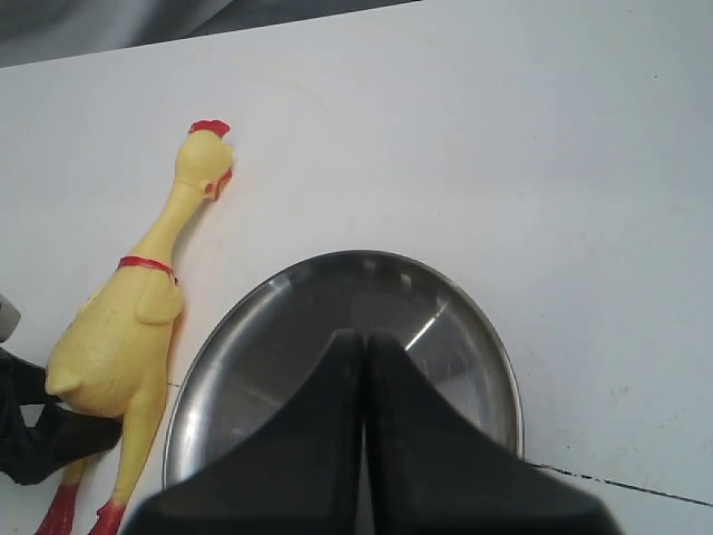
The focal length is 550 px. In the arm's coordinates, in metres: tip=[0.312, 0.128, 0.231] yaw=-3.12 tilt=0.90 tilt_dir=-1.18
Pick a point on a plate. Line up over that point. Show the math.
Plate: at (280, 334)
Where the gripper would land: (522, 480)
Offset right in the image ≈ -0.177 m
Offset up in the image ≈ 0.109 m
Image right, in the arm's axes = (cos(yaw), sin(yaw)) = (cos(-3.12), sin(-3.12)) = (-1.000, -0.022)
Image up, in the arm's axes = (-sin(yaw), cos(yaw)) = (0.022, -1.000)
Move = offset right · image right + offset up · image up = -0.177 · (-1.000, -0.022) + 0.109 · (0.022, -1.000) = (0.179, -0.105) m
Target = tip + move = (0.312, 0.128) + (0.179, -0.105) = (0.491, 0.023) m
Length of the move = √(0.179² + (-0.105)²) = 0.208 m
Lined up before the move (within 0.02 m)? 0.208 ≥ 0.02, so no
